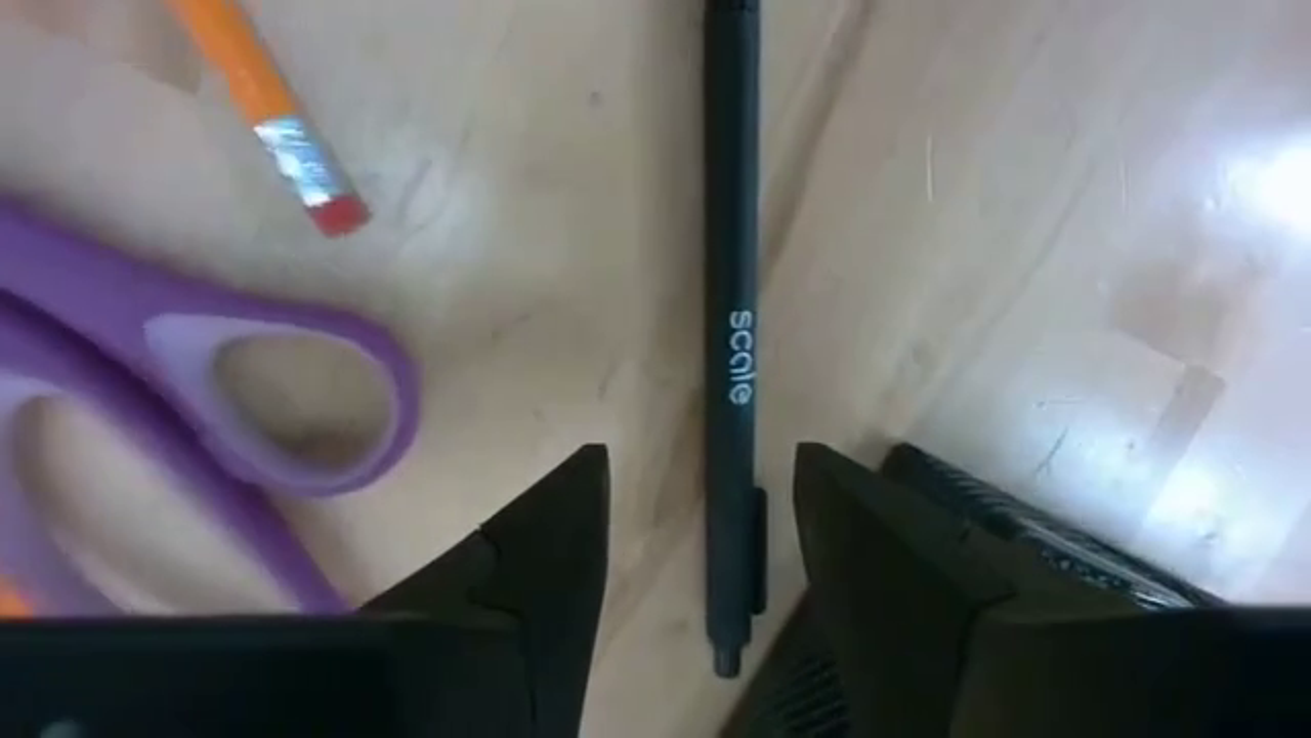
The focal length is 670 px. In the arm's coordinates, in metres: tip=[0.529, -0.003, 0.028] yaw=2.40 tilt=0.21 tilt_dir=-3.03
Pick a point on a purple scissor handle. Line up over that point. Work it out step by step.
Purple scissor handle: pixel (195, 419)
Where the gripper would land: (683, 432)
Gap right in the picture ≈ -0.088 m
Gap up in the picture ≈ 0.009 m
Picture right, in the arm's axes = (cos(yaw), sin(yaw)) = (cos(2.40), sin(2.40)) = (-0.737, 0.675)
Picture up, in the arm's axes = (-sin(yaw), cos(yaw)) = (-0.675, -0.737)
Move = gap right · picture right + gap up · picture up = -0.088 · (-0.737, 0.675) + 0.009 · (-0.675, -0.737) = (0.059, -0.066) m
New position = tip + move = (0.529, -0.003) + (0.059, -0.066) = (0.588, -0.069) m
Distance to move = √(0.059² + (-0.066)²) = 0.089 m
Lined up before moving (within 0.02 m)? 0.089 ≥ 0.02, so no
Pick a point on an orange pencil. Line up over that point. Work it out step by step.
Orange pencil: pixel (269, 109)
Where the gripper would land: (683, 432)
Gap right in the picture ≈ -0.071 m
Gap up in the picture ≈ 0.060 m
Picture right, in the arm's axes = (cos(yaw), sin(yaw)) = (cos(2.40), sin(2.40)) = (-0.737, 0.675)
Picture up, in the arm's axes = (-sin(yaw), cos(yaw)) = (-0.675, -0.737)
Move = gap right · picture right + gap up · picture up = -0.071 · (-0.737, 0.675) + 0.060 · (-0.675, -0.737) = (0.012, -0.092) m
New position = tip + move = (0.529, -0.003) + (0.012, -0.092) = (0.541, -0.095) m
Distance to move = √(0.012² + (-0.092)²) = 0.093 m
Lined up before moving (within 0.02 m)? 0.093 ≥ 0.02, so no
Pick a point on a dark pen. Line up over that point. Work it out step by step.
Dark pen: pixel (732, 337)
Where the gripper would land: (683, 432)
Gap right in the picture ≈ 0.008 m
Gap up in the picture ≈ 0.021 m
Picture right, in the arm's axes = (cos(yaw), sin(yaw)) = (cos(2.40), sin(2.40)) = (-0.737, 0.675)
Picture up, in the arm's axes = (-sin(yaw), cos(yaw)) = (-0.675, -0.737)
Move = gap right · picture right + gap up · picture up = 0.008 · (-0.737, 0.675) + 0.021 · (-0.675, -0.737) = (-0.020, -0.010) m
New position = tip + move = (0.529, -0.003) + (-0.020, -0.010) = (0.509, -0.013) m
Distance to move = √((-0.020)² + (-0.010)²) = 0.022 m
Lined up before moving (within 0.02 m)? 0.022 ≥ 0.02, so no
